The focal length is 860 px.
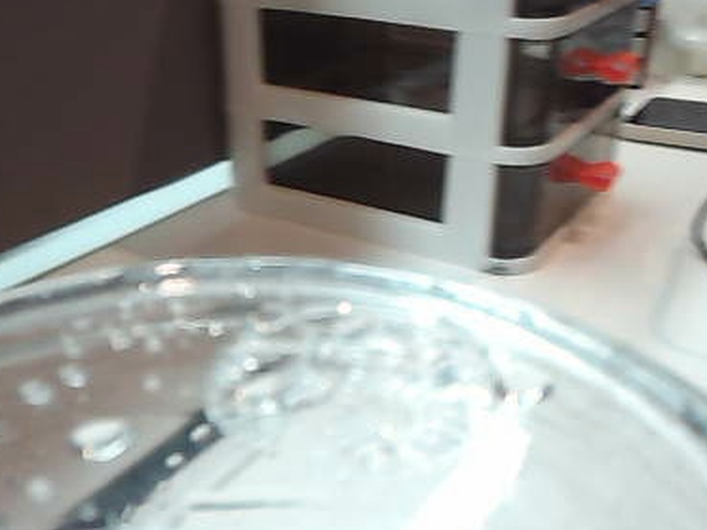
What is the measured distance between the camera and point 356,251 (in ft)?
1.29

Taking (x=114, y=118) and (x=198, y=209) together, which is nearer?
(x=114, y=118)

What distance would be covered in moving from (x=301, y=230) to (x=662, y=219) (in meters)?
0.18

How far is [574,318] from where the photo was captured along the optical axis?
0.34 metres

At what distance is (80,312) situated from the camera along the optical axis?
334 millimetres

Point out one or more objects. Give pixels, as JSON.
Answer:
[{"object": "clear lid", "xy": [299, 472]}]

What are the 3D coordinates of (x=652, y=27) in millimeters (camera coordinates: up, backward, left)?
(177, -654, -223)

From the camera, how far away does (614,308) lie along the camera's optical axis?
0.35 metres

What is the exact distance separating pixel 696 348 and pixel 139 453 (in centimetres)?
20.2

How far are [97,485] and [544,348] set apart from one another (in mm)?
162

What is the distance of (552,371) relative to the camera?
0.30m

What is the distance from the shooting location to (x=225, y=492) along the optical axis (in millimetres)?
244

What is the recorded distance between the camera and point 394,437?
267mm

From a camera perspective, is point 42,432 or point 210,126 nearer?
point 42,432

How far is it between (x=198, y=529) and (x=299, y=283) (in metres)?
0.14

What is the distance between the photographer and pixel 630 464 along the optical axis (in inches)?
10.03

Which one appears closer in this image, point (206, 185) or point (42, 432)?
point (42, 432)

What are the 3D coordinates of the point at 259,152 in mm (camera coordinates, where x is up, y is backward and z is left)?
(54, -420, 46)
